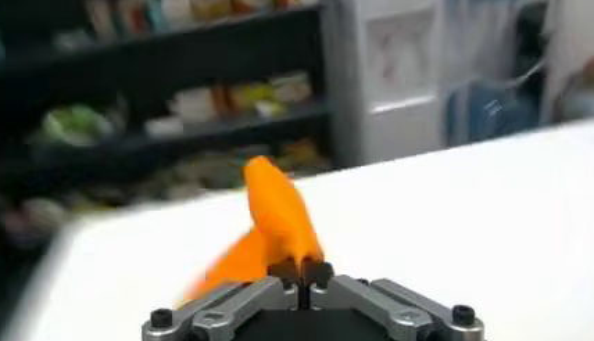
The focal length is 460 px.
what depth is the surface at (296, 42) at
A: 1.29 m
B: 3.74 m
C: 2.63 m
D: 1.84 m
D
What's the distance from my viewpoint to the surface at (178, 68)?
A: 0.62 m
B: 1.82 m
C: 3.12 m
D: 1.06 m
B
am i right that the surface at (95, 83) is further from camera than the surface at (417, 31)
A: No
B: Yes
B
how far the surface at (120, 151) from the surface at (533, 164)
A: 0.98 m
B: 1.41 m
B
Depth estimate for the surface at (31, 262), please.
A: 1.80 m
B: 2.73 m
A
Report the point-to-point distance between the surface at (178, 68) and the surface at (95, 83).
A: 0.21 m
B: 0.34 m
B
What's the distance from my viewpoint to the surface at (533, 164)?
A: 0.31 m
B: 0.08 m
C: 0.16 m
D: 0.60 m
D
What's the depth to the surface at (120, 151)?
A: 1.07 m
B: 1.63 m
B
